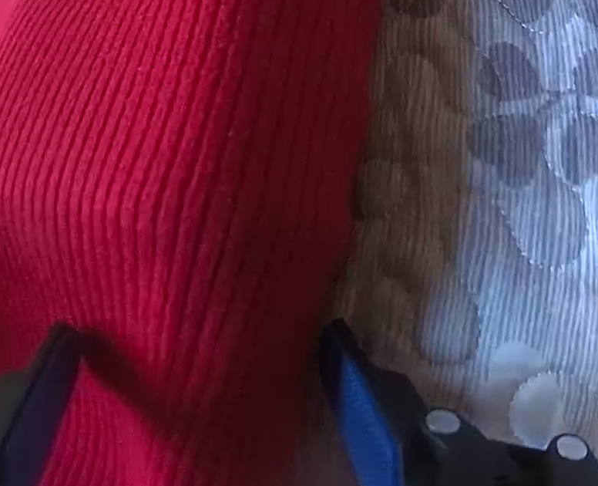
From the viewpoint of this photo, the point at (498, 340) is 10.9 cm away.
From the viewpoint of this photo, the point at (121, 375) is 10.5 cm away.
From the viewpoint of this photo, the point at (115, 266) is 9.9 cm away.
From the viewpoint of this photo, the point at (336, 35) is 10.7 cm away.
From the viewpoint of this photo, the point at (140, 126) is 9.7 cm away.
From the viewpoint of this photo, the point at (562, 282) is 10.5 cm away.
